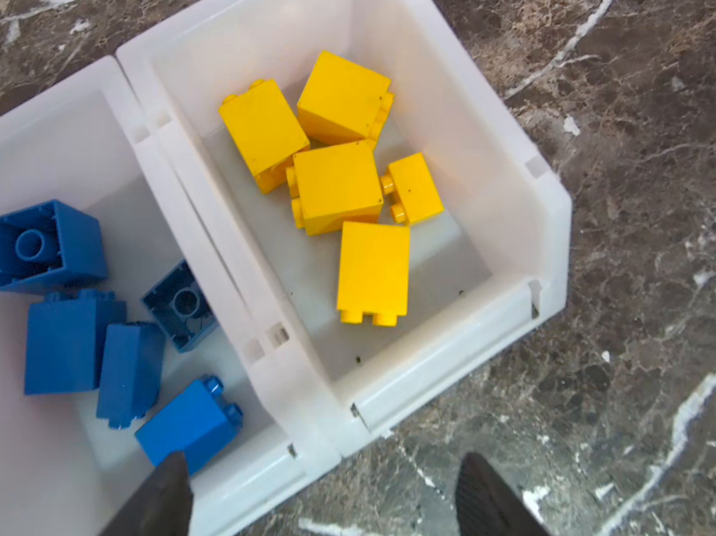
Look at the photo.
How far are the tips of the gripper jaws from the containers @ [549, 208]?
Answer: 12.2 cm.
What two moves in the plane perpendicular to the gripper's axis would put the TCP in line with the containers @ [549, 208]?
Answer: Right: 8.6 cm and up: 2.4 cm.
